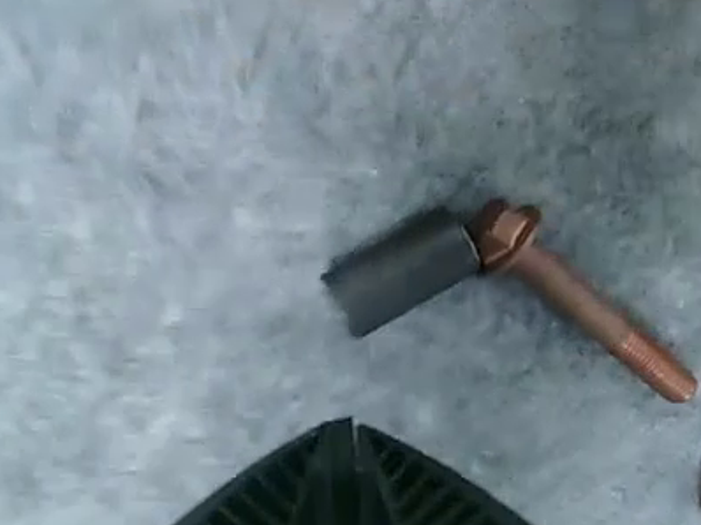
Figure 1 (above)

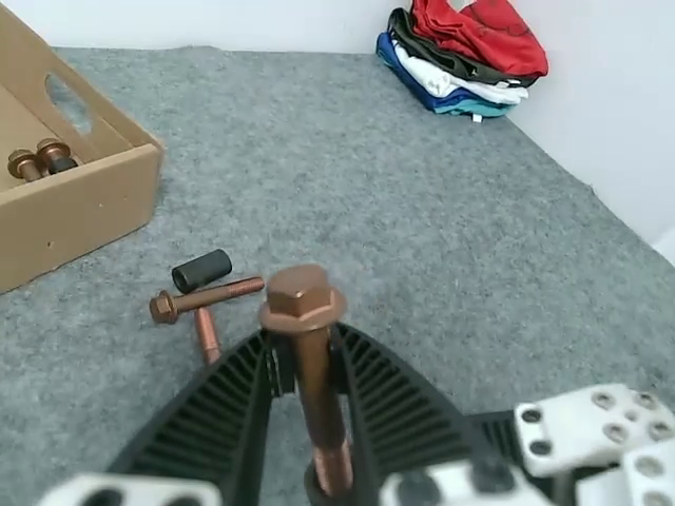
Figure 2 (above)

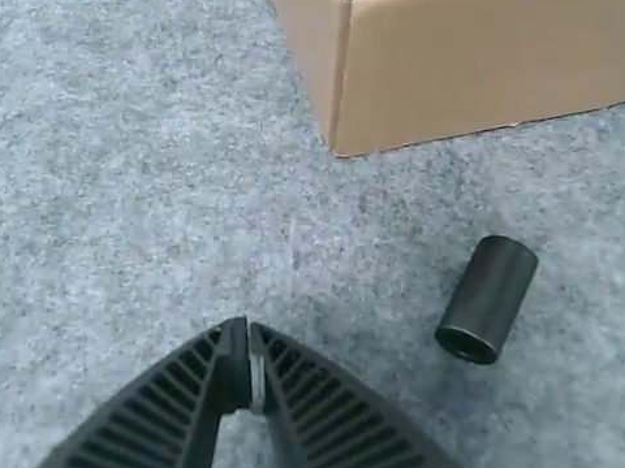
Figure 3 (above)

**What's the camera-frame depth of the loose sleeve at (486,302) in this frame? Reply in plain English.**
Seen from the camera, the loose sleeve at (486,302) lies at a depth of 16.5 cm.

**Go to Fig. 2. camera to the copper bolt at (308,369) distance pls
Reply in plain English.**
From where the picture was taken, the copper bolt at (308,369) is about 11.6 cm away.

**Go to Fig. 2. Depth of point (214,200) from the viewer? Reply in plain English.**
Along the camera's viewing axis, point (214,200) is 36.5 cm out.

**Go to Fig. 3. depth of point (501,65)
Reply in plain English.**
The photo places point (501,65) at a depth of 18.3 cm.

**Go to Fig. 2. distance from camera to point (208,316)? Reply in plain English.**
The depth at point (208,316) is 29.0 cm.

